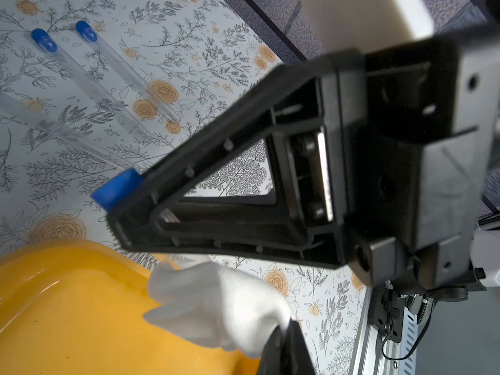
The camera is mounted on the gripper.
- How far away is the yellow tray seen at (x=41, y=316) from the hand's fingertips?
[A] 22.7 cm
[B] 10.6 cm
- [A]
